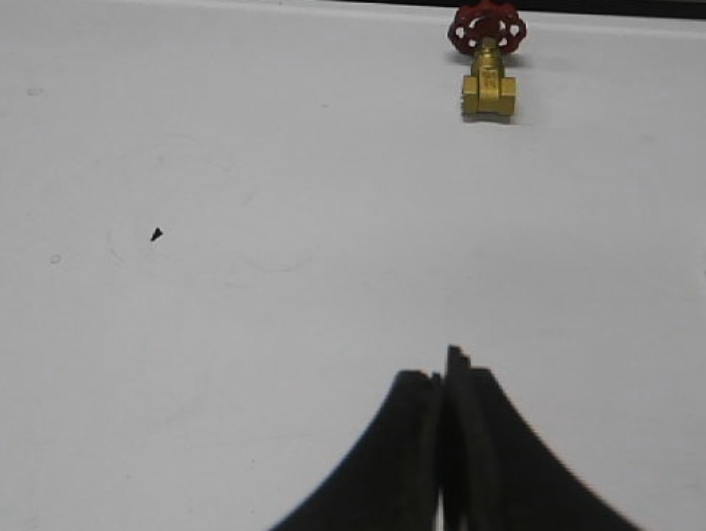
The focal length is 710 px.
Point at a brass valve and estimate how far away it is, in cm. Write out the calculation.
Pixel: (487, 31)
Endpoints: (484, 114), (488, 0)
Size in the image = √((488 - 484)² + (114 - 0)²) = 114 px
Actual size ≈ 7.5 cm
Depth = focal length · actual size / size in the image = 710 · 7.5 / 114 = 46.7 cm
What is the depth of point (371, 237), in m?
0.404
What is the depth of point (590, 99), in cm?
48.7
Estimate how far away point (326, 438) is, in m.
0.331
